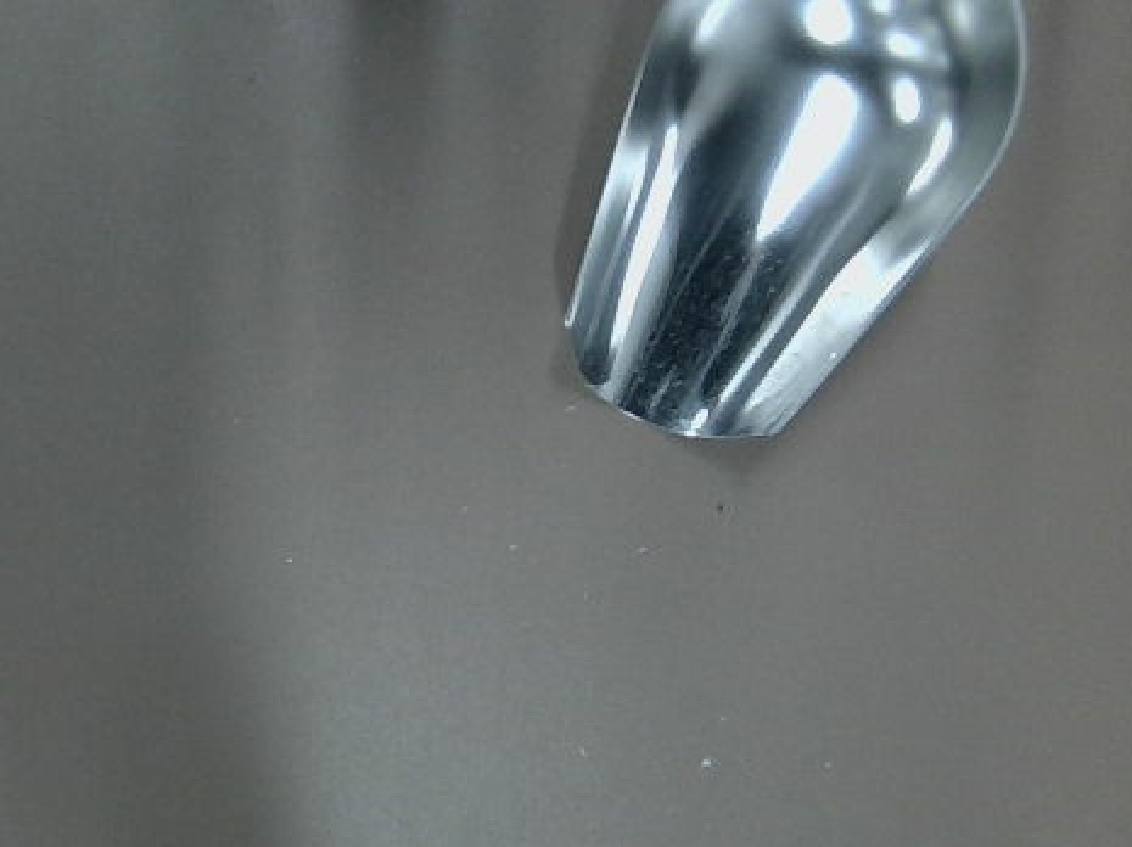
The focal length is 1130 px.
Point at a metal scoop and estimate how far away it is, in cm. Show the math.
Position in the image: (828, 91)
Edges: (630, 102), (952, 221)
Size in the image = sqrt((952 - 630)^2 + (221 - 102)^2) = 343 px
Physical size: about 9.3 cm
Distance = focal length * physical size / size in the image = 1130 * 9.3 / 343 = 30.6 cm
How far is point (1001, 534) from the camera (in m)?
0.347
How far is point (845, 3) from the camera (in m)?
0.297
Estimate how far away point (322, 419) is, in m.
0.332
